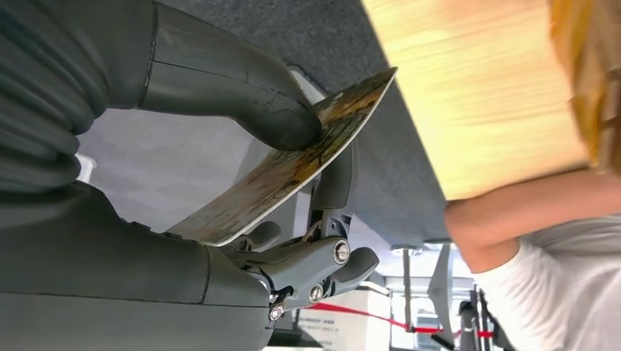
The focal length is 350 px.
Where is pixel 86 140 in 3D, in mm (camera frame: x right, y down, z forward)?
(-1312, -204, 1986)

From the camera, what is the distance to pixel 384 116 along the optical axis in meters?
1.54

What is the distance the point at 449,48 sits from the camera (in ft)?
0.87

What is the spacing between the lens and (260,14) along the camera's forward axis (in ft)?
3.67

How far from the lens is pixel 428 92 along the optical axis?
1.033ft

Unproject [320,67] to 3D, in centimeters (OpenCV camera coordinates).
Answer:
(3.9, -40.9, 130.4)

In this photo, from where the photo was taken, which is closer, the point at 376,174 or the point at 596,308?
the point at 596,308

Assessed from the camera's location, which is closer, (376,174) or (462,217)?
(462,217)

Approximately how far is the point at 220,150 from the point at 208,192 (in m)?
0.66

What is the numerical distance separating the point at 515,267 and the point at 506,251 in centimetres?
4.3

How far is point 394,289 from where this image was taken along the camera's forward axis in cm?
450.9

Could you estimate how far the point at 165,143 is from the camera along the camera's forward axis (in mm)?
1906

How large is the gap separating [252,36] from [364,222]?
193.2 cm

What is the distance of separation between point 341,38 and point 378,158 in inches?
33.03

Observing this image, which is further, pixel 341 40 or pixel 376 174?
pixel 376 174

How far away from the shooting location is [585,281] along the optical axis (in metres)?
0.59

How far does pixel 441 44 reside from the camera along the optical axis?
263 mm
